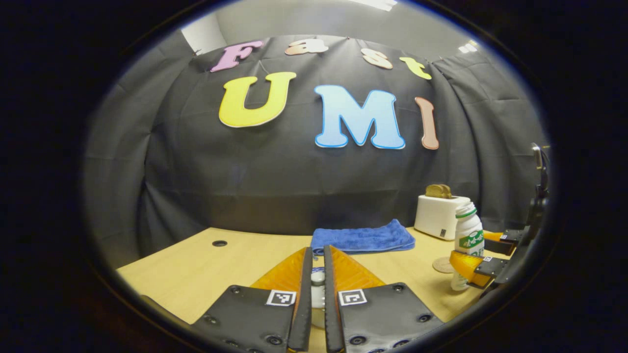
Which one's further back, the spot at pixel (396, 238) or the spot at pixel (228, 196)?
the spot at pixel (228, 196)
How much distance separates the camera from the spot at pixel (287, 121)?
56.3 cm
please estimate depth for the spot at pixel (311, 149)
56.8 cm
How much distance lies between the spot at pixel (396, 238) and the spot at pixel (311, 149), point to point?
47.2 cm
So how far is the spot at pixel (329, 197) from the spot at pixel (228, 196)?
39.9 cm
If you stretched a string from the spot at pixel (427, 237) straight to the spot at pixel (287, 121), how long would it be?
76.4 cm
